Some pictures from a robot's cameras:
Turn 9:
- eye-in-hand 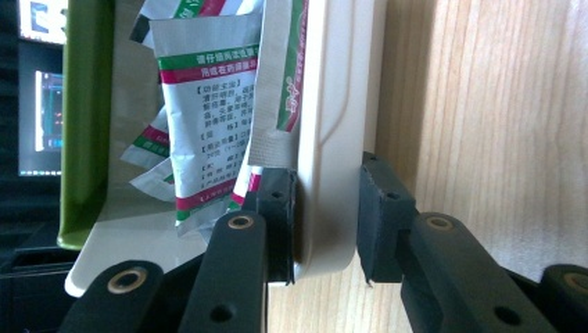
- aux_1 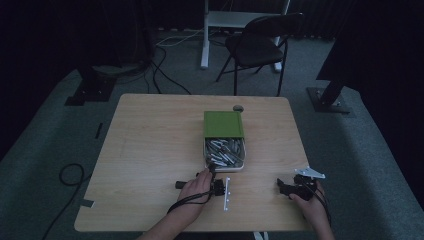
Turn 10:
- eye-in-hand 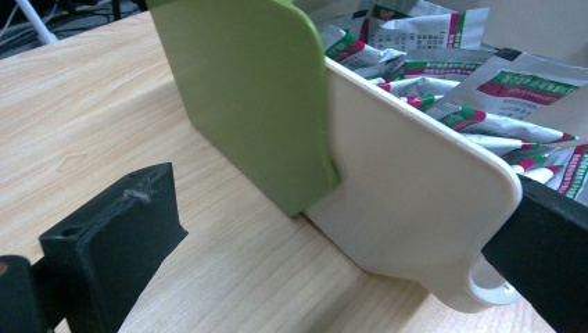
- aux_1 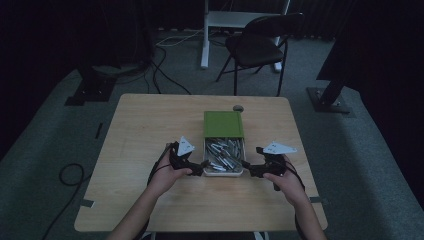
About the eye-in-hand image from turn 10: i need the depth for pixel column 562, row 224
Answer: I'd estimate 0.057 meters.
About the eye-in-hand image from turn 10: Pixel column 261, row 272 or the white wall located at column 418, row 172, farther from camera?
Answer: Pixel column 261, row 272 lies farther out.
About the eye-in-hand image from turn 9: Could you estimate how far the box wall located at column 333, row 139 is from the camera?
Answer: 0.090 meters from the camera.
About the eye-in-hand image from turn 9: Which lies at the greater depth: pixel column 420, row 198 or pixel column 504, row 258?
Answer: Pixel column 420, row 198, it's more distant.
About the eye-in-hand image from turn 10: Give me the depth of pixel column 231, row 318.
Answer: It's 0.155 meters away.
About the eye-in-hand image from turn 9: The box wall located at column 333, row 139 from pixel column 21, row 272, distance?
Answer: Roughly 1.763 meters in a straight line.
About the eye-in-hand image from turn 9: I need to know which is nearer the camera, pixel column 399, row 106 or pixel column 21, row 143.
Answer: Pixel column 399, row 106 is in front.
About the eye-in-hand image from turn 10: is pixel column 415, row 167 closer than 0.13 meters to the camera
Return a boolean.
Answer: true
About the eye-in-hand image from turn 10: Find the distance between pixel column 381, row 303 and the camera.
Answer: Close to 0.158 meters.
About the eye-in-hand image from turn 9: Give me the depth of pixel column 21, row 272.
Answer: The camera is 1.299 meters from pixel column 21, row 272.
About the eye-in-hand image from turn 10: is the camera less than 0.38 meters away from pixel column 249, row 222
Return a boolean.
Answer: true
